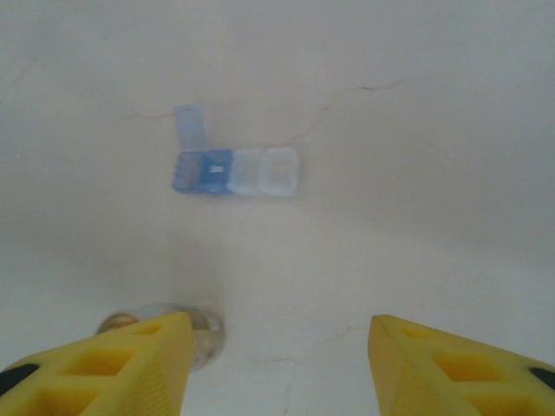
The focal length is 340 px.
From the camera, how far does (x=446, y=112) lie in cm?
28.5

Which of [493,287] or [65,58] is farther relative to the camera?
[65,58]

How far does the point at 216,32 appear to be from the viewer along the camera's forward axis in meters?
0.386

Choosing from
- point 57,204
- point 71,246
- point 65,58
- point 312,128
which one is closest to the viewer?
point 312,128

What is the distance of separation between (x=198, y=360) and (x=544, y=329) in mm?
241

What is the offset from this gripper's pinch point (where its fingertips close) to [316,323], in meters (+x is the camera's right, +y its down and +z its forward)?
(0.030, 0.055, 0.167)

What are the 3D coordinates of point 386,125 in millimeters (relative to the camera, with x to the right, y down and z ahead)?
(96, -72, 296)

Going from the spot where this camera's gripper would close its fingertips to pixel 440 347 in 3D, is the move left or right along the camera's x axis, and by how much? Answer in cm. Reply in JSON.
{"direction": "right", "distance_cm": 3.4}

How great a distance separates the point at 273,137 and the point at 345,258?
133 mm

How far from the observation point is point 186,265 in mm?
306

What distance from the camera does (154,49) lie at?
0.405 meters

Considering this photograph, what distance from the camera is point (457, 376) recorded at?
7.2cm

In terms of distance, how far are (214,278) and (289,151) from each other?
127 mm

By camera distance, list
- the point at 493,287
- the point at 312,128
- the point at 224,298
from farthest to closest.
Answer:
the point at 312,128 > the point at 224,298 > the point at 493,287

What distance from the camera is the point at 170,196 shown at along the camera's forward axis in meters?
0.334

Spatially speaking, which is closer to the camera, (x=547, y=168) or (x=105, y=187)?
(x=547, y=168)

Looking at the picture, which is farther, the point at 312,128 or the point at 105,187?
the point at 105,187

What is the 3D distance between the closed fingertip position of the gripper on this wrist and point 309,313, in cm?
17.9

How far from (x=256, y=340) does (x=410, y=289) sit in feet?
0.409

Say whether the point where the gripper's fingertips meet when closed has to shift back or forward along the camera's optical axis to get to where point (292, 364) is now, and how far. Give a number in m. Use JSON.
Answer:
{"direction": "forward", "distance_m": 0.162}

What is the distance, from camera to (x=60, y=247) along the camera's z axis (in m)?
0.352

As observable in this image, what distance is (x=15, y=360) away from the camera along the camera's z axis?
32.4cm

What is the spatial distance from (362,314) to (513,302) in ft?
0.333

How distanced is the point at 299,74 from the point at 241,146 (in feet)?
0.302

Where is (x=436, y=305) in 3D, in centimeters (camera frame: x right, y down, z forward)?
(11.5, 7.0, 24.3)

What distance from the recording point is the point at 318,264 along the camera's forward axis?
274 millimetres

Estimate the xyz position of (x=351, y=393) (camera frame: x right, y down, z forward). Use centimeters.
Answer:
(5.4, 13.1, 24.0)
